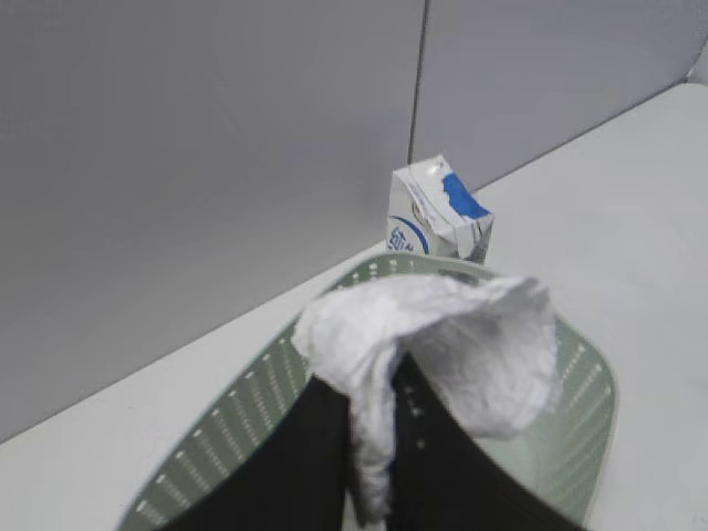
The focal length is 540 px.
> how far away is the spot at pixel 677,487 from the camera in this shot
Use cm.
30.6
> is the spot at pixel 663,247 more distant from the lens than the spot at pixel 682,87
no
> I need the actual distance from the spot at pixel 677,394 to the spot at pixel 430,417, not the on-screen one. Use cm.
33.0
